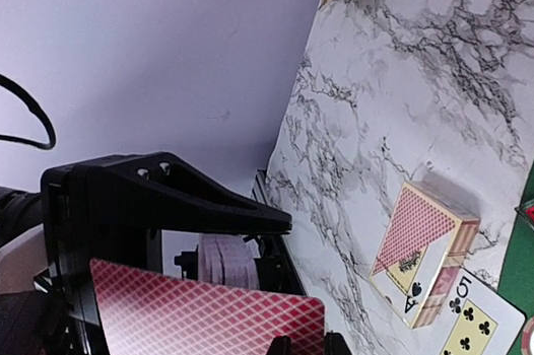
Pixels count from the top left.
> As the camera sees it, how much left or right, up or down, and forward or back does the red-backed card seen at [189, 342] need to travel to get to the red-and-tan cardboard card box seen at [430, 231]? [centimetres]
right: 12.2cm; up: 1.5cm; forward: 12.2cm
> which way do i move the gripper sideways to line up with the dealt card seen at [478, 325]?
right
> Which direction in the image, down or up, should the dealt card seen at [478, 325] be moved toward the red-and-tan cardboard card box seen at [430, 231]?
up
